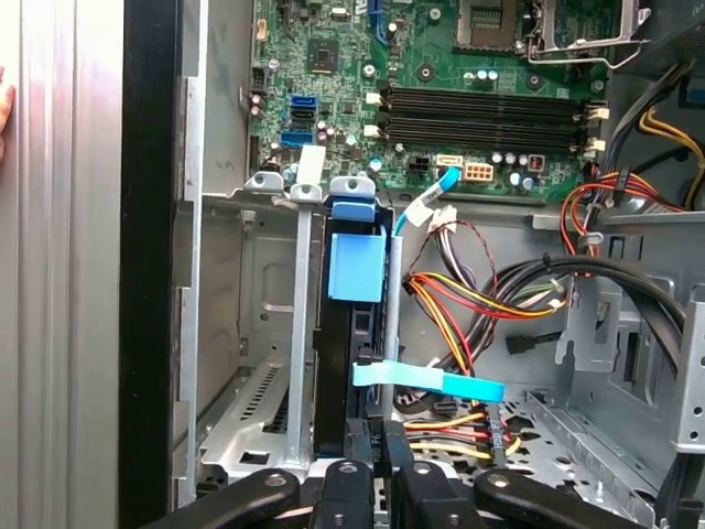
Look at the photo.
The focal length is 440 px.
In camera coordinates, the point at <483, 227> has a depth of 32 cm.
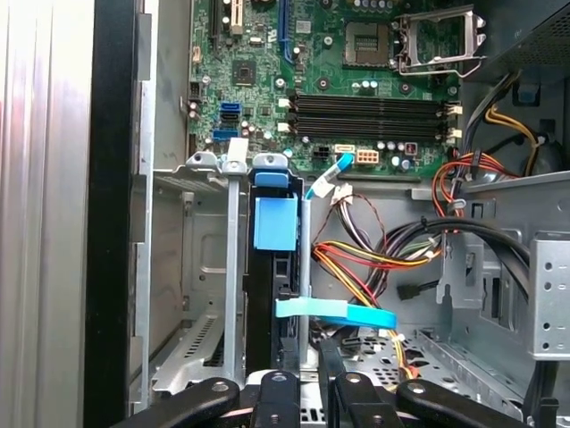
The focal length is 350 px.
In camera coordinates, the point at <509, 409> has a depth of 19 cm.
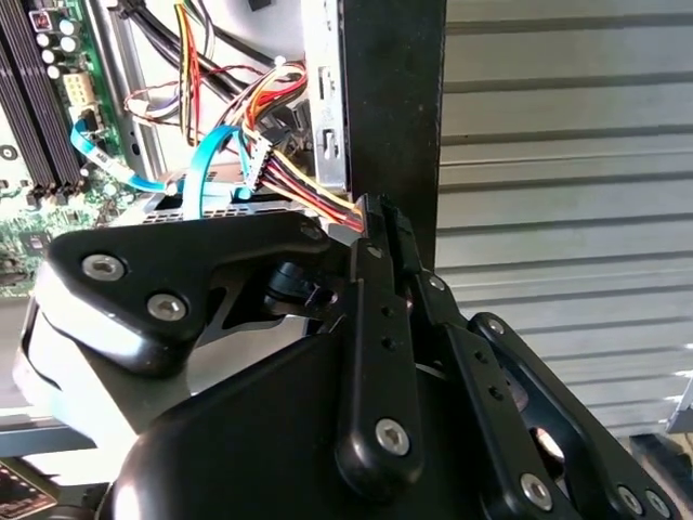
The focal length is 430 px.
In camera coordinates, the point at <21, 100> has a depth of 28 cm.
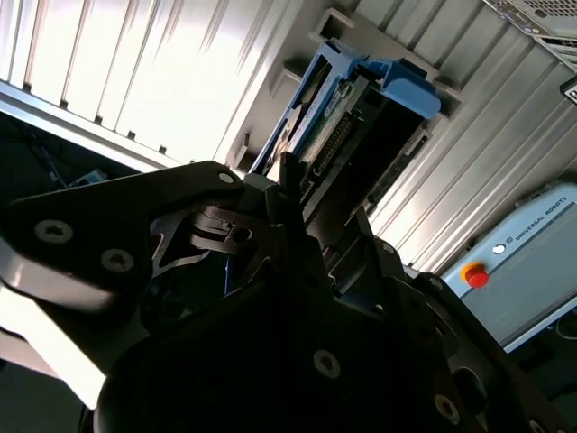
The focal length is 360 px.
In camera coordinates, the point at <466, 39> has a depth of 39 cm.
